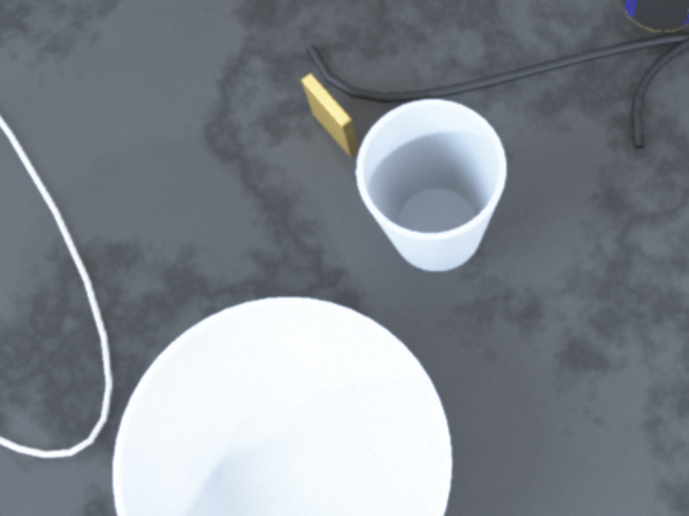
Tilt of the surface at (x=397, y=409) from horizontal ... 57°
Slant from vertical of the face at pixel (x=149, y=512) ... 23°
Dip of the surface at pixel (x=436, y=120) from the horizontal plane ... 83°
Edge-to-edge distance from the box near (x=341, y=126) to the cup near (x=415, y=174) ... 37 millimetres
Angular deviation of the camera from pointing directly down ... 18°
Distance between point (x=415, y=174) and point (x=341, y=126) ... 52 millimetres
